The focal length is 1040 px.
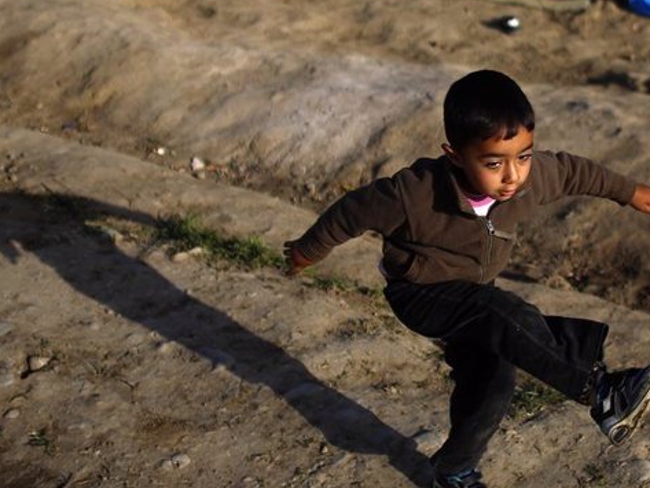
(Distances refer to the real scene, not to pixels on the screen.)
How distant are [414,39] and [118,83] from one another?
9.41 feet

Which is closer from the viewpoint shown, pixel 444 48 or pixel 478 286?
pixel 478 286

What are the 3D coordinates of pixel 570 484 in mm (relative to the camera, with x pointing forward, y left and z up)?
(3916, -921, -898)

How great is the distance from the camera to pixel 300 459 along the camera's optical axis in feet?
13.6

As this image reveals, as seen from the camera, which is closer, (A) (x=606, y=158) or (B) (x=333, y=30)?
(A) (x=606, y=158)

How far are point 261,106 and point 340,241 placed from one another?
15.7 feet

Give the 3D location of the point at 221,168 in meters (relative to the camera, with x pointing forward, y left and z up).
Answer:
(7.68, 0.71, 0.55)

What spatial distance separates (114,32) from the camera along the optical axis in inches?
367

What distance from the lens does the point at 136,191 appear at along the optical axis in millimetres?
6804

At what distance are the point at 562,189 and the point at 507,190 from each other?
1.05 ft

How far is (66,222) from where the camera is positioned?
627cm

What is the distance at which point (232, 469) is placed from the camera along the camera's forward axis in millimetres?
4145

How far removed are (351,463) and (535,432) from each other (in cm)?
74

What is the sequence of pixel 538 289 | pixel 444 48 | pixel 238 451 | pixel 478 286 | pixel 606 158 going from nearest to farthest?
1. pixel 478 286
2. pixel 238 451
3. pixel 538 289
4. pixel 606 158
5. pixel 444 48

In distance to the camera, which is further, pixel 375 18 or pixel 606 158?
pixel 375 18

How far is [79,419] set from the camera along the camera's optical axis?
4.48 meters

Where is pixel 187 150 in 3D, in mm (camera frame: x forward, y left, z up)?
(7899, 980, 700)

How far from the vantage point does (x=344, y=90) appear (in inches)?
318

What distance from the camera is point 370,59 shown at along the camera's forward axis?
28.7ft

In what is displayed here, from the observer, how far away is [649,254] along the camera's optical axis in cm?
624

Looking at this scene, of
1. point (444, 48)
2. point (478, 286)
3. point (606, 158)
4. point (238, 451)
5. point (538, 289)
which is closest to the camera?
point (478, 286)

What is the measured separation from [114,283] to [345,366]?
4.67 feet

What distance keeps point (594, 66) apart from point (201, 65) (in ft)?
11.2
